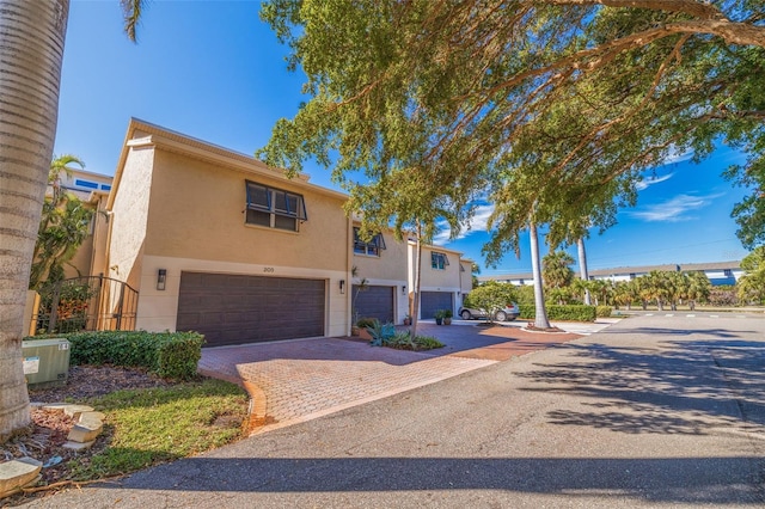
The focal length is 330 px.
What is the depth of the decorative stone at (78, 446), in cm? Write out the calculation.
Edge pixels: (62, 446), (92, 444)
True size ≈ 32.0 cm
Size in pixels = √((92 − 62)² + (446 − 444)²) = 30 px
Distance = focal length × true size ÷ size in pixels = 330 × 32.0 ÷ 30 = 352.0 cm
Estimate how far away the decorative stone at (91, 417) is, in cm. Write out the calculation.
Edge pixels: (78, 417), (105, 416)
True size ≈ 32.6 cm
Size in pixels = √((105 − 78)² + (417 − 416)²) = 27 px
Distance = focal length × true size ÷ size in pixels = 330 × 32.6 ÷ 27 = 398.4 cm
